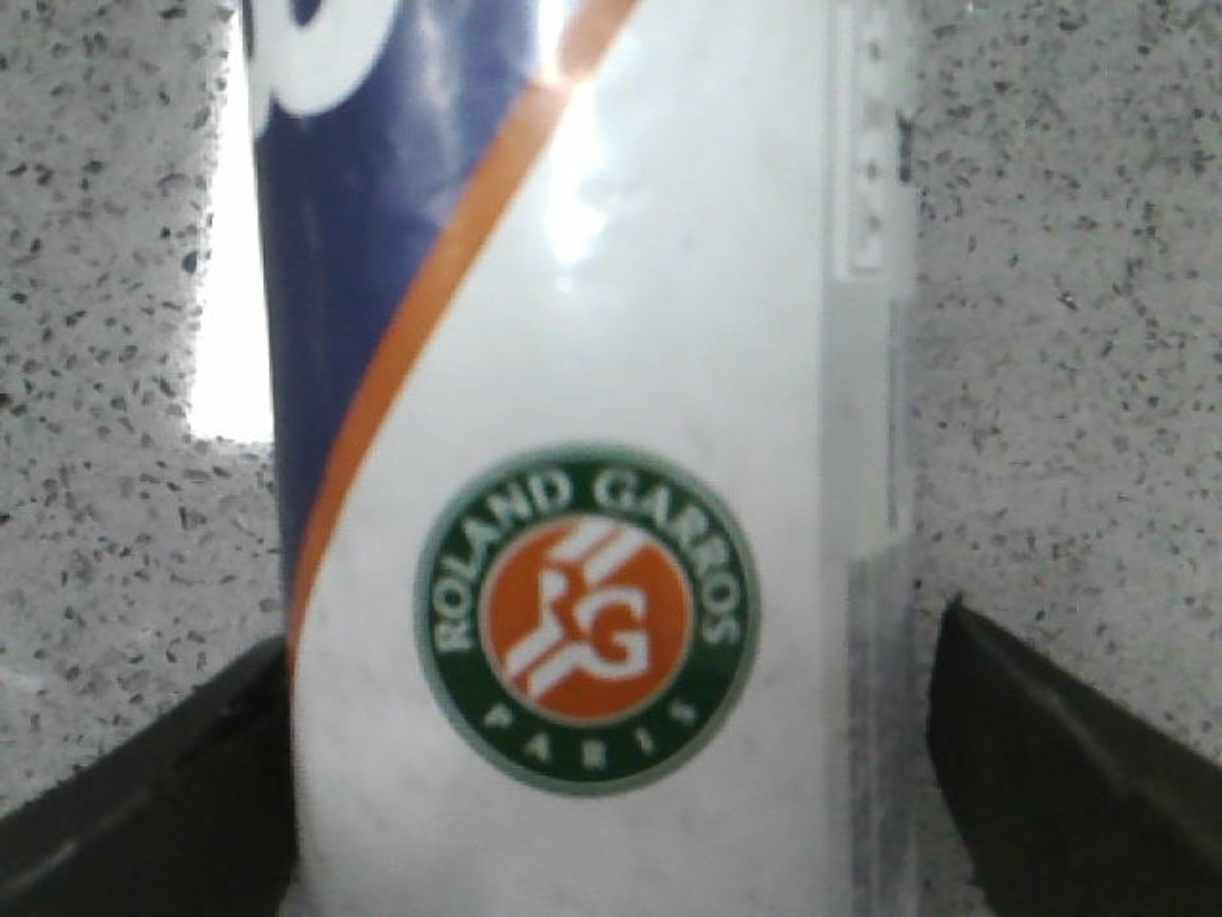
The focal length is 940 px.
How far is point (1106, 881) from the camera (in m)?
0.08
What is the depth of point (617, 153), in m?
0.07
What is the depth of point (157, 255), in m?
0.14
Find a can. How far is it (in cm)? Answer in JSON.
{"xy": [587, 253], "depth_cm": 7.4}
